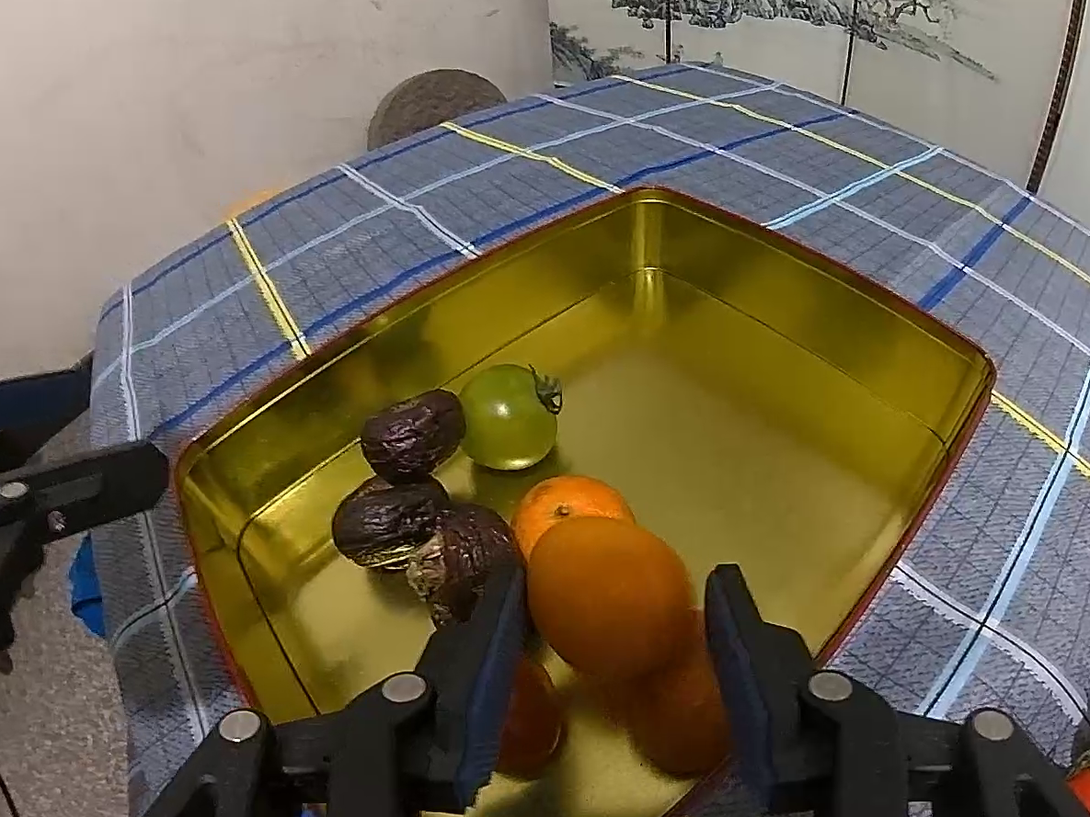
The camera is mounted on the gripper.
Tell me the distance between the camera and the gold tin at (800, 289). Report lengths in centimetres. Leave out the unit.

21.9

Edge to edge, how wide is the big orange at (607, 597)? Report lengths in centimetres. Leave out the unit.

3.1

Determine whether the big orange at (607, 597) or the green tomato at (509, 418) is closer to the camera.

big orange

